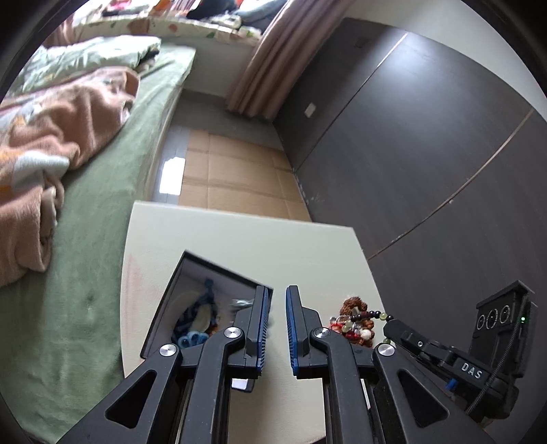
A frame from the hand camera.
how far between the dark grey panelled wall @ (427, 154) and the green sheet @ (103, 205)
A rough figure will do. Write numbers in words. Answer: ninety-one centimetres
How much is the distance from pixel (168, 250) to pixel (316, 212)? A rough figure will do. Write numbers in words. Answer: ninety-five centimetres
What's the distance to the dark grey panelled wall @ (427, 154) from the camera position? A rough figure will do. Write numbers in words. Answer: fifty-seven centimetres
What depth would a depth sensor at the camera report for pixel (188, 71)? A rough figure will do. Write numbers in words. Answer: eighty-four centimetres
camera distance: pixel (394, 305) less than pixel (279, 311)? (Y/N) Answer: N
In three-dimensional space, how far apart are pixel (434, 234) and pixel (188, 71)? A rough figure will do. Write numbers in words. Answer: one hundred forty-one centimetres
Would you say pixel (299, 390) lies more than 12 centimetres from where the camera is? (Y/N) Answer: Y
